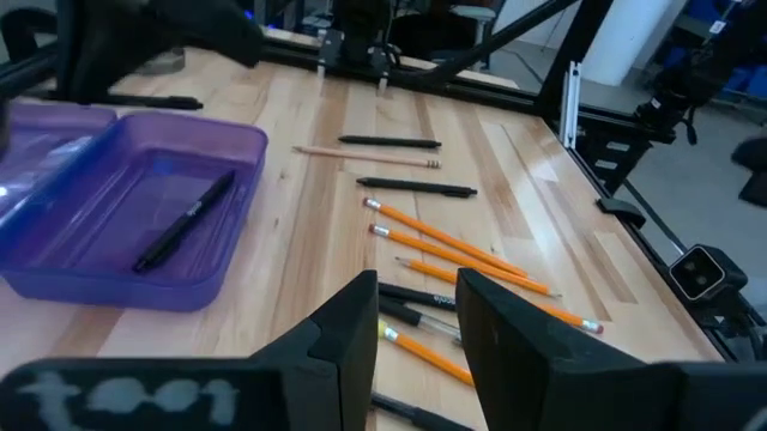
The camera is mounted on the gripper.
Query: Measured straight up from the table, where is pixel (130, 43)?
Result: 14.1 cm
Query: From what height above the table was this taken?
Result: 24.3 cm
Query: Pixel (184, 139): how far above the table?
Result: 1.7 cm
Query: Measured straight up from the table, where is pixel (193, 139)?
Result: 1.9 cm
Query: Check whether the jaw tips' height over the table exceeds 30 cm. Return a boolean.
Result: false
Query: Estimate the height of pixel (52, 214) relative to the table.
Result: 1.8 cm
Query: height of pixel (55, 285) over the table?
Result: 2.3 cm
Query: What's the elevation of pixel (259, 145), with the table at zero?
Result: 2.8 cm
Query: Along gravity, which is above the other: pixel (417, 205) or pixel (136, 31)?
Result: pixel (136, 31)
